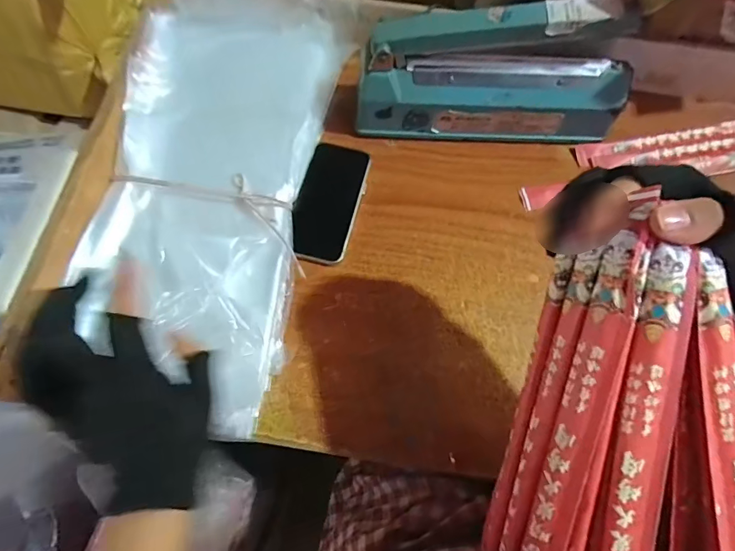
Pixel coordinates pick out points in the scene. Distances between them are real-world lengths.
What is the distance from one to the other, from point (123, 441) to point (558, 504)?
270 millimetres

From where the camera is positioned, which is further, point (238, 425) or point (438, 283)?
point (438, 283)

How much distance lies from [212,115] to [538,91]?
377mm

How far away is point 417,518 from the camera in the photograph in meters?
0.41

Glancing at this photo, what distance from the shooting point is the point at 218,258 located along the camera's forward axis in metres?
0.43

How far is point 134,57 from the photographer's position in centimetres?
51.2

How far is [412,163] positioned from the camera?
0.53 meters

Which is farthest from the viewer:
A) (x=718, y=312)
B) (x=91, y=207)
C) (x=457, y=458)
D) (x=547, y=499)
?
(x=91, y=207)

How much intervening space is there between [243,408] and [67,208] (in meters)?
0.28

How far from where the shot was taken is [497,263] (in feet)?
1.59

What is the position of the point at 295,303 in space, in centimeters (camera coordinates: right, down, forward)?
(-7.7, 3.0, 46.6)

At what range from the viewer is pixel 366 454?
0.43m

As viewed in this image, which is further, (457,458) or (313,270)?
(313,270)

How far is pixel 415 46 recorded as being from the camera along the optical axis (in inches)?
17.87

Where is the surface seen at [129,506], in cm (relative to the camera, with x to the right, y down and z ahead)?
(-14.9, 14.6, 27.0)

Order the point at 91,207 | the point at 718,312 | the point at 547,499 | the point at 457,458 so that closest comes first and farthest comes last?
1. the point at 718,312
2. the point at 547,499
3. the point at 457,458
4. the point at 91,207

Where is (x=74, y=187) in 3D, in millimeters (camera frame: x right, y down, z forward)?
(-308, -92, 461)

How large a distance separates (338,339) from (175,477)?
210mm

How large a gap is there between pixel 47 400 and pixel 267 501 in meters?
0.42

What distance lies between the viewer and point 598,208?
23.6cm

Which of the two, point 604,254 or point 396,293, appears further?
point 396,293

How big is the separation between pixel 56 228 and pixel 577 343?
48.5cm

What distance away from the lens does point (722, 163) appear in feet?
1.70
